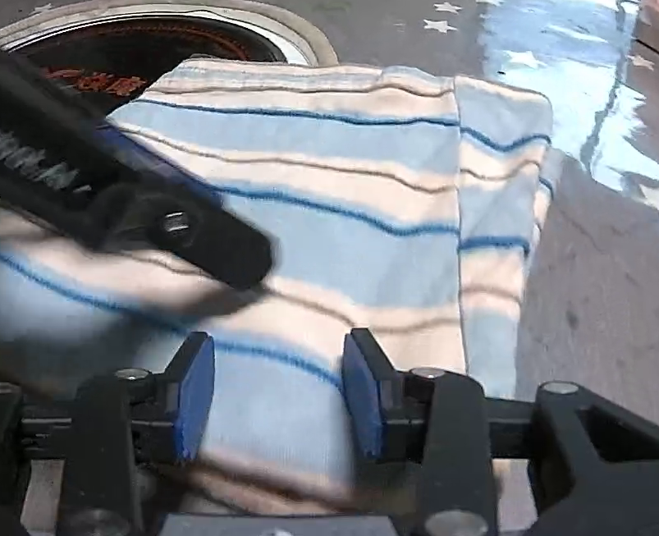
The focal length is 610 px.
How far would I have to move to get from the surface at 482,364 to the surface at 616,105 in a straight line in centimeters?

Estimated: 24.7 centimetres.

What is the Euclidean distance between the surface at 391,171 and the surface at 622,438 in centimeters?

I'd say 16.5 centimetres.

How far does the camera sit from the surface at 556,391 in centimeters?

Roughly 9.3 centimetres.

